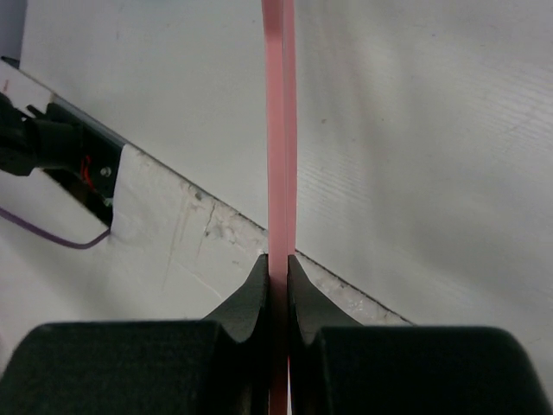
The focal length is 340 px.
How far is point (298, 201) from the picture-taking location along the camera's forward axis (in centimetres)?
31.0

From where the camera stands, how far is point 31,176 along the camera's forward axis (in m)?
0.578

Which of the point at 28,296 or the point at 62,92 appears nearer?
the point at 62,92

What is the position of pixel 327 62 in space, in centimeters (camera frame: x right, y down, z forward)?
(3.7, -12.7, 28.6)

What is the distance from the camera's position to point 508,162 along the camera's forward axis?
0.223 metres

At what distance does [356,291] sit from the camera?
284mm

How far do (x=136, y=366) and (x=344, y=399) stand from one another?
19 millimetres

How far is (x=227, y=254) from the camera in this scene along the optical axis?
35.3 centimetres

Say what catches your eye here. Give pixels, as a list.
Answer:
- thin pink plastic triangular hanger (278, 130)

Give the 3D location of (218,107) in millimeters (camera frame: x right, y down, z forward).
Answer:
(-68, -109, 352)

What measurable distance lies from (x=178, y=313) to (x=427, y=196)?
30.5 centimetres

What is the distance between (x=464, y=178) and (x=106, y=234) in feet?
1.435

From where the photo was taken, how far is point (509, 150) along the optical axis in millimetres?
223

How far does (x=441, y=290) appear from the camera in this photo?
25.1cm

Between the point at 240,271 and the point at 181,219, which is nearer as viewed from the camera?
the point at 240,271

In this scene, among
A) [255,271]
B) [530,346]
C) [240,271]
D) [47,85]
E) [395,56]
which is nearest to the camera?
[255,271]

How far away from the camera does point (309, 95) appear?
0.297 meters

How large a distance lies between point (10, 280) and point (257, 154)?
62.3 cm
